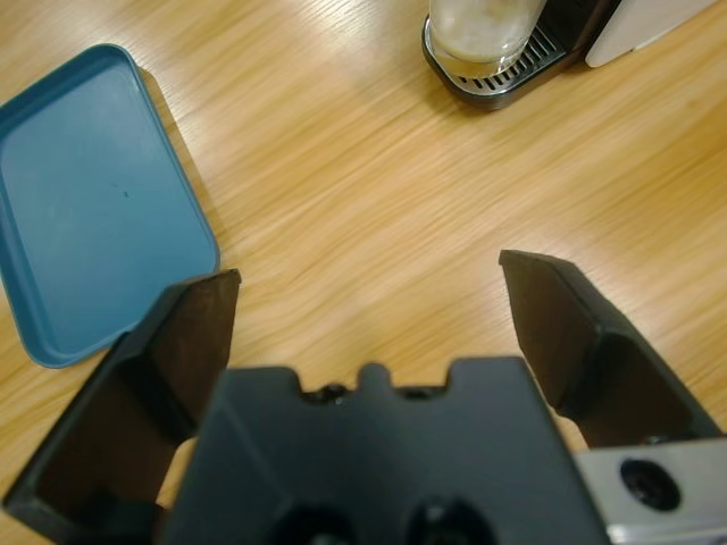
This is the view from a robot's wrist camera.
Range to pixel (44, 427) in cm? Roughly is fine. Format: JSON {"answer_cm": 25}
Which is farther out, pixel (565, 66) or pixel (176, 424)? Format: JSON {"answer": "pixel (565, 66)"}
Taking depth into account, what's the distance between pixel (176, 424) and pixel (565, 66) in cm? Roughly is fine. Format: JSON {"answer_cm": 31}
